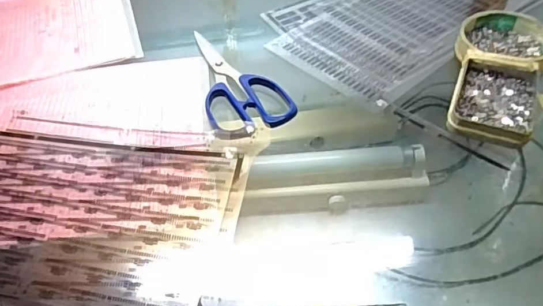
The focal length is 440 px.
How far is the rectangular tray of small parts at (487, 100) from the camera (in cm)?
37.9
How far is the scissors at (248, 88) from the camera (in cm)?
43.5
